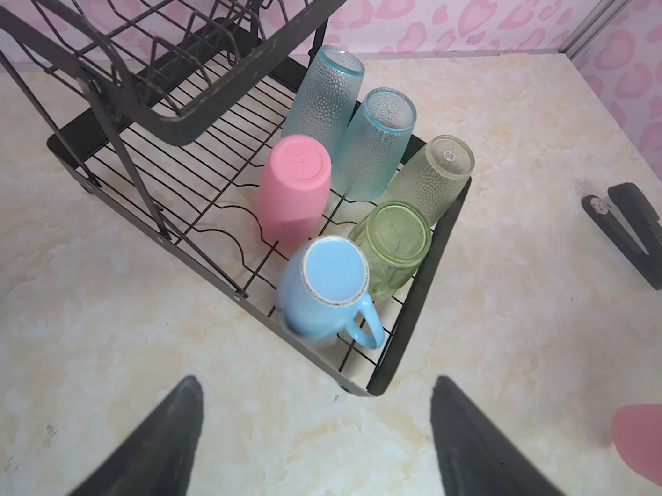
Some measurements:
Lengthwise, the pink cup at (295, 179) comes in at around 4.5 inches.
The black stapler at (623, 214) and the mug at (323, 282) sit about 19.9 inches from each other.
A gripper closing on the pink cup at (295, 179) needs an opening of about 2.7 inches.
Checking the black stapler at (623, 214) against the pink cup at (295, 179), the farther from the camera turns out to be the black stapler.
